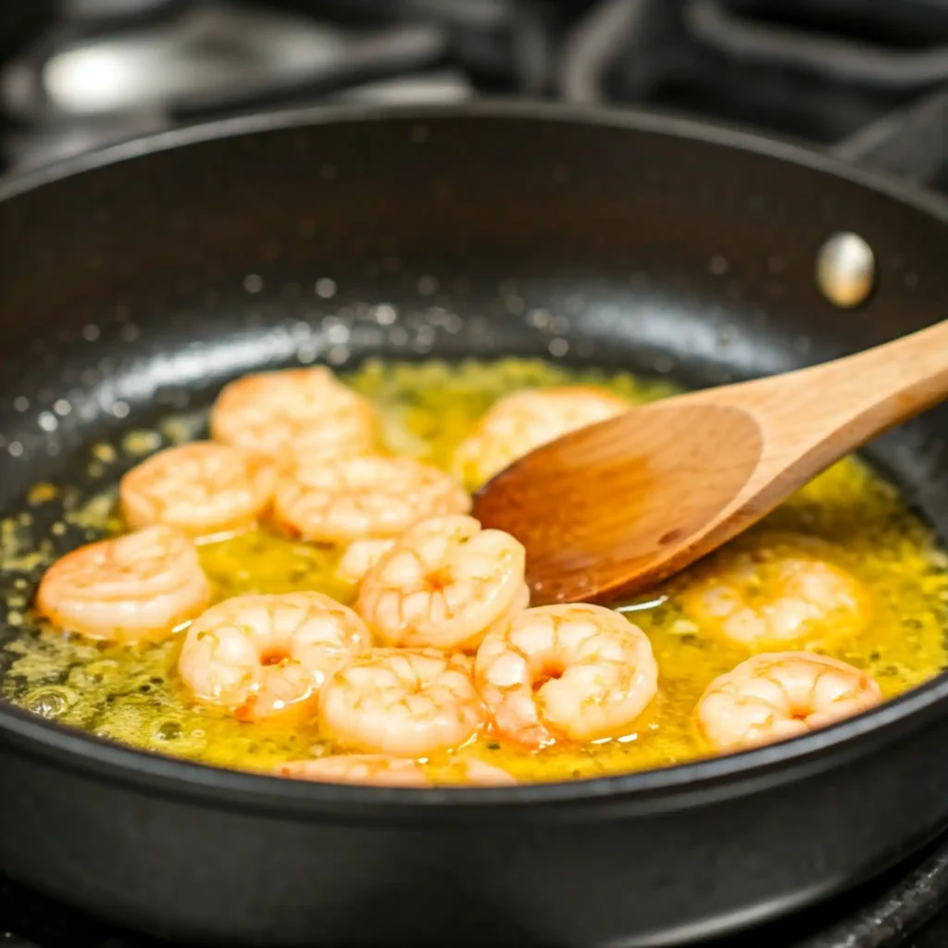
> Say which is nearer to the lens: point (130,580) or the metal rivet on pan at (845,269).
point (130,580)
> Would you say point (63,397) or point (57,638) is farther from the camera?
point (63,397)
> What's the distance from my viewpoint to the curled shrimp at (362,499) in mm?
473
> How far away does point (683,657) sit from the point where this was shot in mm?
442
